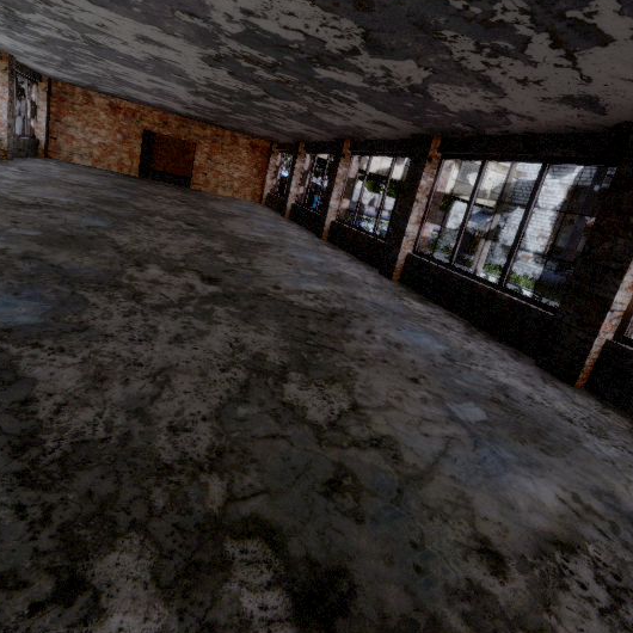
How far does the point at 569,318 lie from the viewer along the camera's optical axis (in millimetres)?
4921

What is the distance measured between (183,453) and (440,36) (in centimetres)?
403

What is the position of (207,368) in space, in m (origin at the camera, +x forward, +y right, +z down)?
(3.23, -0.90, 0.42)

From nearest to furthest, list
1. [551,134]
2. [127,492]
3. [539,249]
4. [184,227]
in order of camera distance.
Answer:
[127,492] → [551,134] → [184,227] → [539,249]

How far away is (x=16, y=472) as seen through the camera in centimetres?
193

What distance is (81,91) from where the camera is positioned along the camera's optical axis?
53.6ft

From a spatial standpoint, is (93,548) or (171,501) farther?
(171,501)

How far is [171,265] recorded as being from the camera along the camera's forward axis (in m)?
5.74

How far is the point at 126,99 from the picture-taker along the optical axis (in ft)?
54.4

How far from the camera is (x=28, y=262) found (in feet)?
14.9

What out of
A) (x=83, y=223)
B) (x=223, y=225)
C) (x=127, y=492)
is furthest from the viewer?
(x=223, y=225)

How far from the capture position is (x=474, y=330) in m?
6.32

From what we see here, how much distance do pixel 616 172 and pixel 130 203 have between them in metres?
10.5

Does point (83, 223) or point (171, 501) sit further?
point (83, 223)

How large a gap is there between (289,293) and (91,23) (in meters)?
5.33

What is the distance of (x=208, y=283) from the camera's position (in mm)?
5345

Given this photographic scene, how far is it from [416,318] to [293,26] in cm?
429

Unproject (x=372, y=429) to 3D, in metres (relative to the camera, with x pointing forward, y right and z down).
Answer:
(2.95, 0.43, 0.85)

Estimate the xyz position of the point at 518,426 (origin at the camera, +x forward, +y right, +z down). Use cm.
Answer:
(352, 186, 100)

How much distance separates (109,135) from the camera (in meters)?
17.3

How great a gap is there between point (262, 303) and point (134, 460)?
3.07m

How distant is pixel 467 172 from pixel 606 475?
1384 inches

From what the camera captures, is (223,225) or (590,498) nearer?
(590,498)
